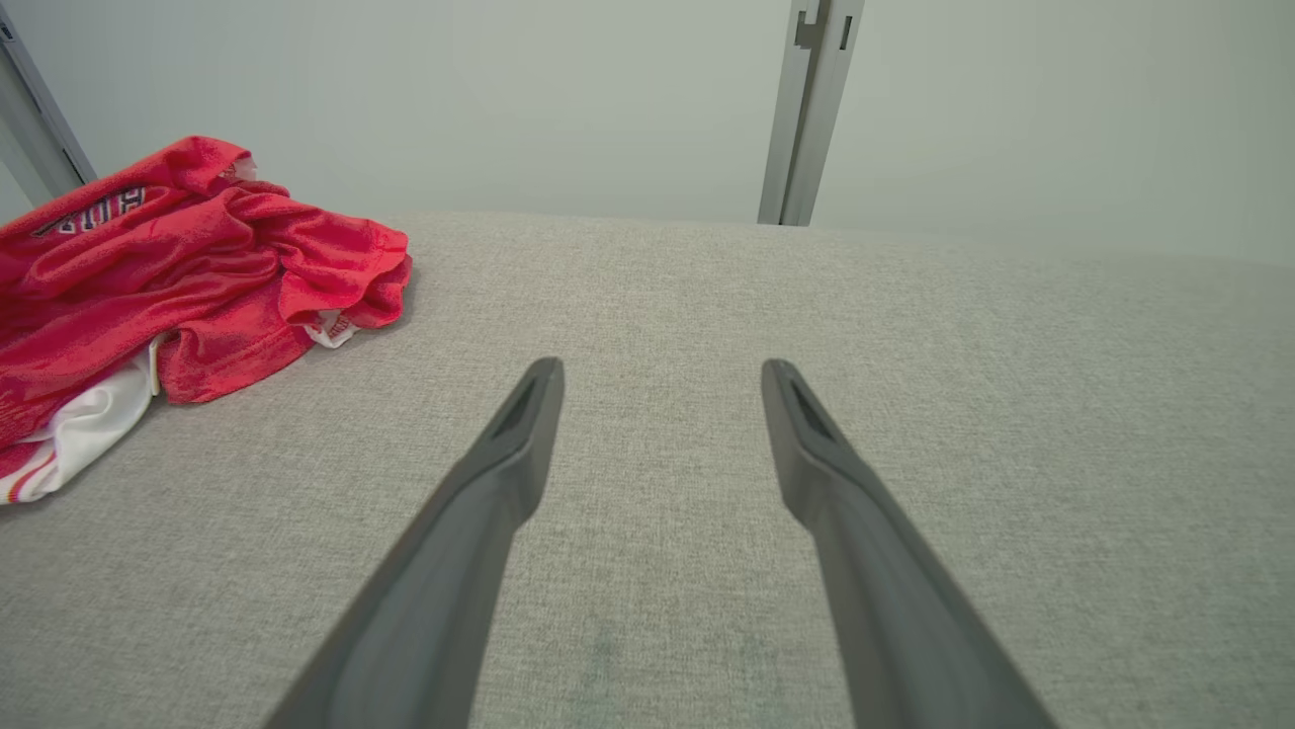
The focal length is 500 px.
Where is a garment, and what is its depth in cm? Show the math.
Location: (173, 284)
Endpoints: (107, 177), (217, 397)
Span in pixels = √((217 - 107)² + (397 - 177)²) = 246 px
Real span ≈ 11.0 cm
Depth = focal length × real span / span in pixels = 500 × 11.0 / 246 = 22.4 cm
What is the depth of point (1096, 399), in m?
0.24
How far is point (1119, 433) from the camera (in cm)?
22.5
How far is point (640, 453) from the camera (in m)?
0.21
